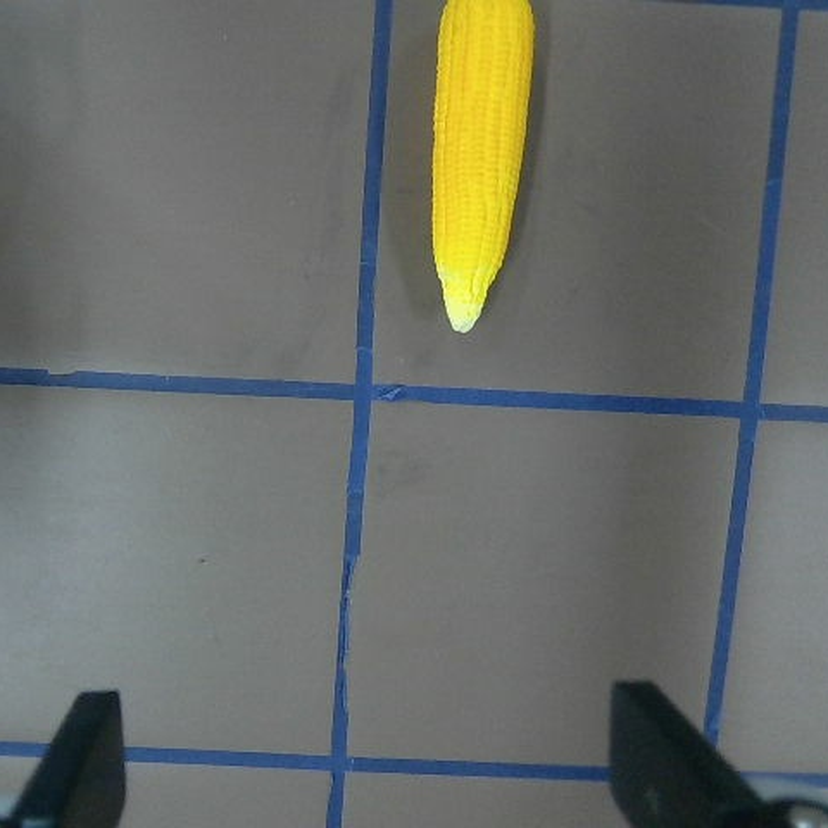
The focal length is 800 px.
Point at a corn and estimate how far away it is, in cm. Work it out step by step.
Pixel: (483, 50)
Opposite edges: (433, 163), (520, 167)
Size in pixels = sqrt((520 - 433)^2 + (167 - 163)^2) = 87 px
Real size: about 4.6 cm
Depth = focal length * real size / size in pixels = 800 * 4.6 / 87 = 42.3 cm
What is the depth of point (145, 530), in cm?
49.0
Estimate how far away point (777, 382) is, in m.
0.481
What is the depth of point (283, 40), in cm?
45.6
